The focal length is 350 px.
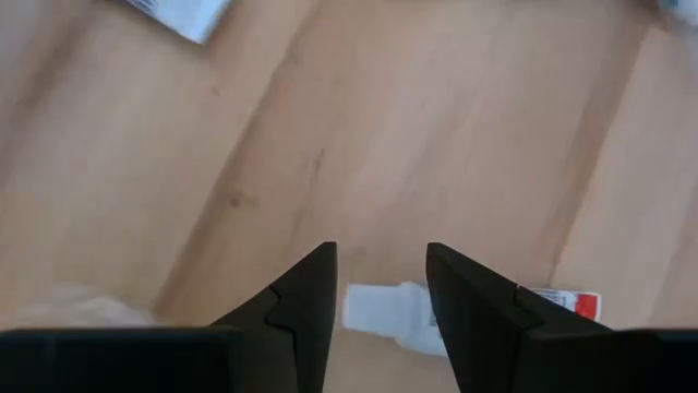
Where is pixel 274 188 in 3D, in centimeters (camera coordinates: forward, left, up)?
(13.9, 3.0, 0.4)

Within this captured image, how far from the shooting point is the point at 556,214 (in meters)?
0.15

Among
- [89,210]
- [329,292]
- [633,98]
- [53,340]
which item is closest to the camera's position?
[53,340]

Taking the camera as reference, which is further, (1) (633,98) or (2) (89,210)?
(1) (633,98)

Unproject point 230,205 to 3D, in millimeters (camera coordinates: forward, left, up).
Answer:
(137, 47, -2)

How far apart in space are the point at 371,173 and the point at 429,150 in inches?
1.03

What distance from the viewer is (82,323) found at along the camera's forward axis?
0.13m

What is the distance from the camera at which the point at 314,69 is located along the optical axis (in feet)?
0.47

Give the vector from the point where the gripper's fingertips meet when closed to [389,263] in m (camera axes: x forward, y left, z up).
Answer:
(0.031, -0.005, -0.006)

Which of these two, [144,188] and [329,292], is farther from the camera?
[144,188]

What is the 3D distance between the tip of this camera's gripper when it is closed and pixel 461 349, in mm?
36

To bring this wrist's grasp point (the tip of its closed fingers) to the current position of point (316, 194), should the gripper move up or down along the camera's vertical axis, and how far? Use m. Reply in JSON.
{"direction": "up", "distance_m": 0.021}

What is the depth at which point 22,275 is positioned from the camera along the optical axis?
0.13 metres

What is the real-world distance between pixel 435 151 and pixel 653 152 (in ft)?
0.33

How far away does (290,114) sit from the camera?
0.14 meters

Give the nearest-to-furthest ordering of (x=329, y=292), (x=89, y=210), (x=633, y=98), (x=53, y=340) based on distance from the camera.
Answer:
1. (x=53, y=340)
2. (x=329, y=292)
3. (x=89, y=210)
4. (x=633, y=98)

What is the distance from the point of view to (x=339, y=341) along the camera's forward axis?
0.447 feet

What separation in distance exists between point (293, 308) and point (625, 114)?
0.564 feet

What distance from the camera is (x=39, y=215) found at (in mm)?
130

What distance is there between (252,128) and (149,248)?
0.06 meters

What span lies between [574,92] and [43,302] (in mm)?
230

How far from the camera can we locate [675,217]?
155 millimetres

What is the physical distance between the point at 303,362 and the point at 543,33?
168mm

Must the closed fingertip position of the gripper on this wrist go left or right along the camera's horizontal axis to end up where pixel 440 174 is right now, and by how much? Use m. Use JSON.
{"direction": "right", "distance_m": 0.026}

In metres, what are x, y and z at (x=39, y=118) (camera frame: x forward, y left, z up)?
(0.133, 0.119, 0.031)

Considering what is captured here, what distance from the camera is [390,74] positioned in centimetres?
14.8

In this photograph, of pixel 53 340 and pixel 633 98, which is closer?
pixel 53 340
